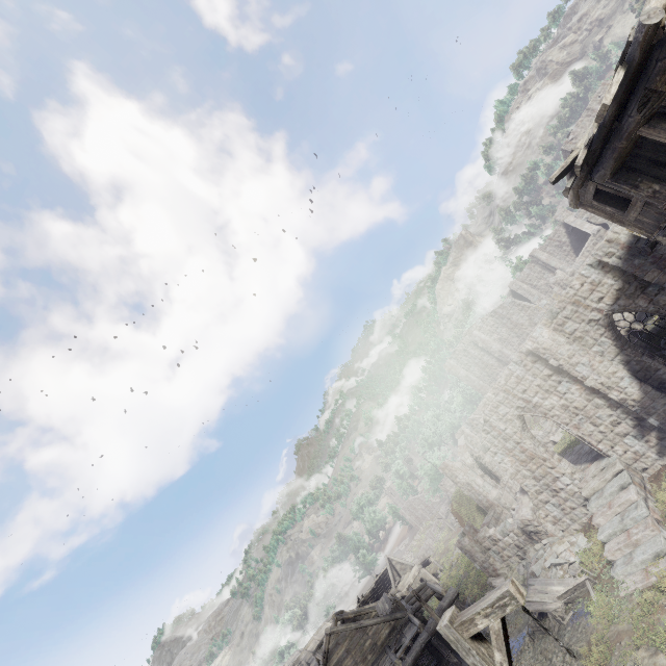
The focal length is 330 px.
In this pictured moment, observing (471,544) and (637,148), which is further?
(471,544)

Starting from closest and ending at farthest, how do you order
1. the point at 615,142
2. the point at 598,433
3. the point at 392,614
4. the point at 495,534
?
the point at 615,142
the point at 598,433
the point at 495,534
the point at 392,614

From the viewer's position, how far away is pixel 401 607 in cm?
2302

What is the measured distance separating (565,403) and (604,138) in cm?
1300

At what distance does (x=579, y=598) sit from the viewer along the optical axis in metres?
14.4

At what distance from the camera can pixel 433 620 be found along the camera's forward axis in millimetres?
20109

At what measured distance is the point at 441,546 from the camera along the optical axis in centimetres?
5191

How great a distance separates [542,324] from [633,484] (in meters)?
7.79

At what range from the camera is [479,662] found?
4289mm

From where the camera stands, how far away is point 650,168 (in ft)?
29.2

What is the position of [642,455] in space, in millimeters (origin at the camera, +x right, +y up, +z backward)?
(14120, -5577, -15188)

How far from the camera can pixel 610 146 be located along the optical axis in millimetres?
8219

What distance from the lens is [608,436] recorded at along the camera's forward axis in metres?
15.9

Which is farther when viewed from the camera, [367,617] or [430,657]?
[367,617]

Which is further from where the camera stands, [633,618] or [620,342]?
[620,342]

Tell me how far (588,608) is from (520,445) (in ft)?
23.7

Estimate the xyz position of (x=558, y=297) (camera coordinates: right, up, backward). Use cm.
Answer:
(2207, 352, -3262)

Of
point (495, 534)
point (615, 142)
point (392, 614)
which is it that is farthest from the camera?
point (392, 614)

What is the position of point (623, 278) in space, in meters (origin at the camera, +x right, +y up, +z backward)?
(12.40, 2.33, -14.20)

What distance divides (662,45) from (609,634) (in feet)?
56.2

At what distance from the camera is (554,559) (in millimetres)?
17062

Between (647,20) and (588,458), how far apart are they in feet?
65.5

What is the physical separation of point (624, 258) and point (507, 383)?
777 cm
